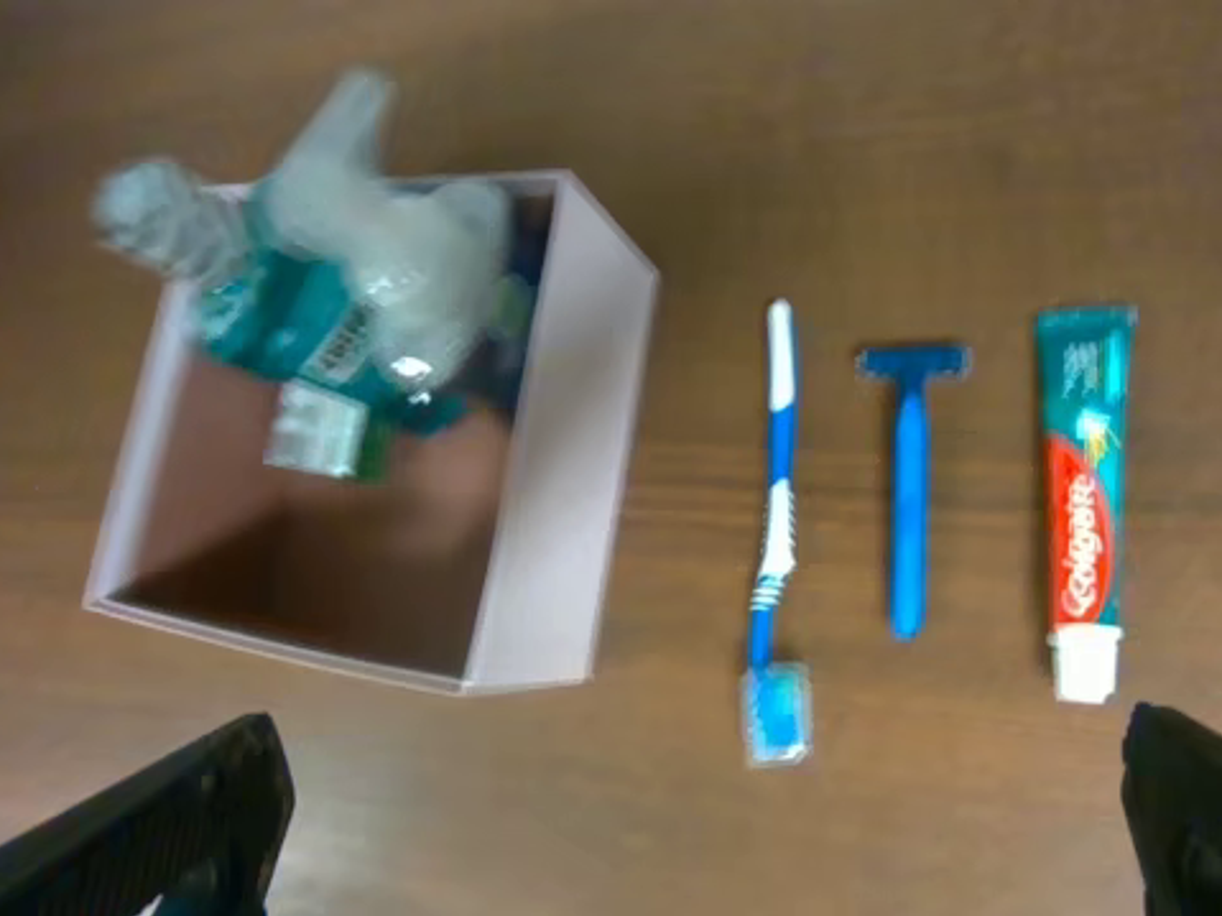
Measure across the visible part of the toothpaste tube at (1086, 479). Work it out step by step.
Physical size ≈ 14.8 cm
Edges: (1086, 307), (1086, 702)
Apparent size = 702 − 307 = 395 px
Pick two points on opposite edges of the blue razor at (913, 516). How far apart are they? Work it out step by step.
Physical size ≈ 11.8 cm
Edges: (913, 345), (913, 639)
Apparent size = 639 − 345 = 294 px
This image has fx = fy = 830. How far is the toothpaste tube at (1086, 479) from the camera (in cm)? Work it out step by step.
Depth = focal length × physical size ÷ apparent size = 830 × 14.8 ÷ 395 = 31.1 cm
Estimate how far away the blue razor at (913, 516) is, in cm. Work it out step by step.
Depth = focal length × physical size ÷ apparent size = 830 × 11.8 ÷ 294 = 33.3 cm
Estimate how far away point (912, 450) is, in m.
0.323
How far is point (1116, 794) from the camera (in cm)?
28.9
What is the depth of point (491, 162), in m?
0.444
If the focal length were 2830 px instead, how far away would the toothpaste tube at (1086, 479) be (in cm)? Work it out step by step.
Depth = focal length × physical size ÷ apparent size = 2830 × 14.8 ÷ 395 = 106.0 cm
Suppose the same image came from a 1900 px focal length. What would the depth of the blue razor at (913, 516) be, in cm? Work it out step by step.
Depth = focal length × physical size ÷ apparent size = 1900 × 11.8 ÷ 294 = 76.3 cm
